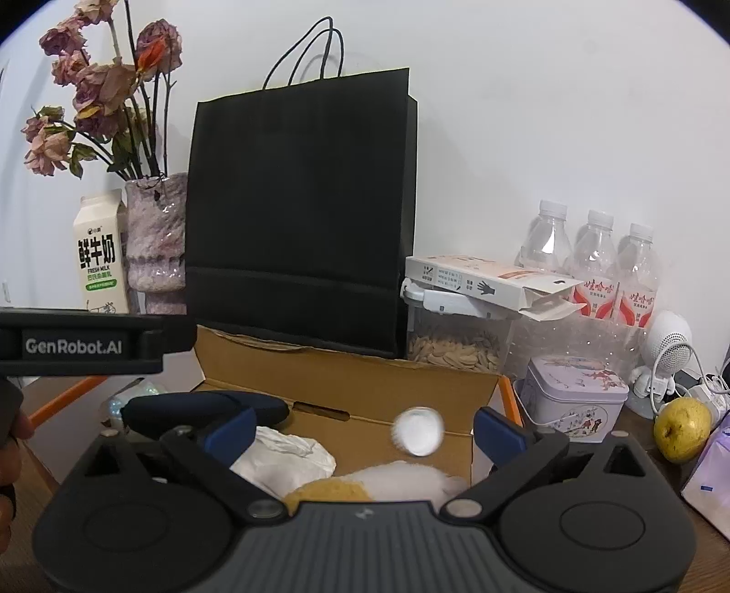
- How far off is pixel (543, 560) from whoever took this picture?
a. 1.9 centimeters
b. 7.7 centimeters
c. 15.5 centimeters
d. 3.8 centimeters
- d
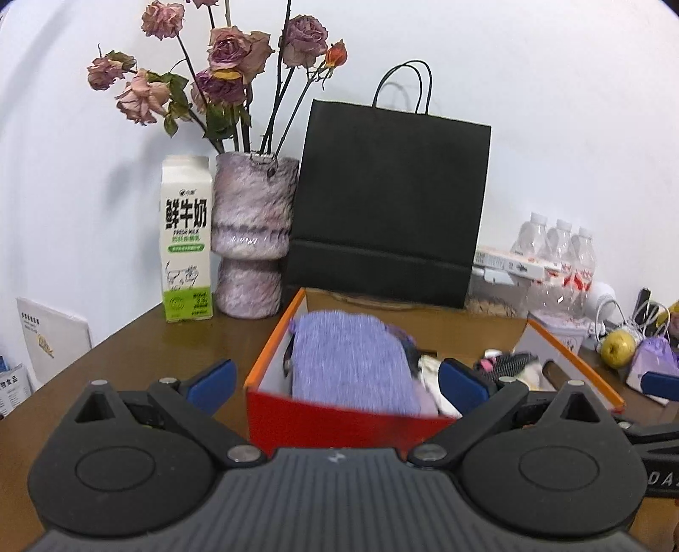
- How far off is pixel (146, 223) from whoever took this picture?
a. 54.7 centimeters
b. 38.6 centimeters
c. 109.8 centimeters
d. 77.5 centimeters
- a
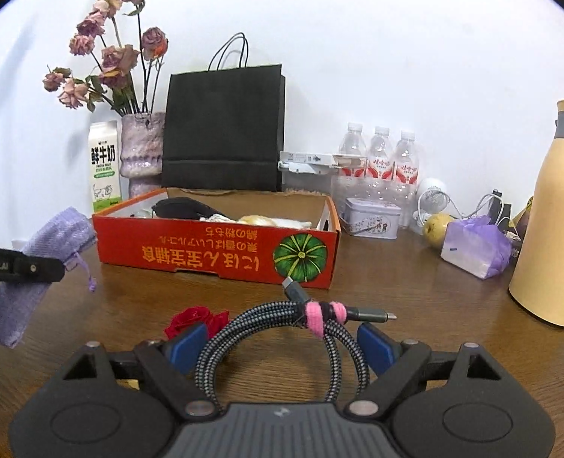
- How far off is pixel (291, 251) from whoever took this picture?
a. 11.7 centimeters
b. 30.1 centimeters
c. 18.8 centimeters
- b
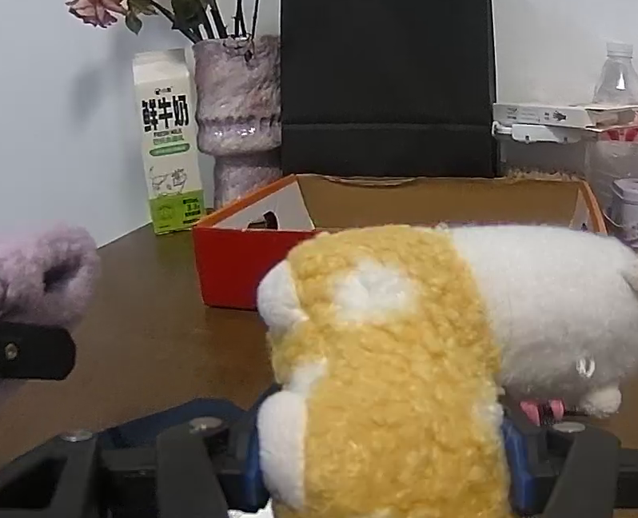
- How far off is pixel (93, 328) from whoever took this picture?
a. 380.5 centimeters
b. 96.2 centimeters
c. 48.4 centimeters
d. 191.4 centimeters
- c
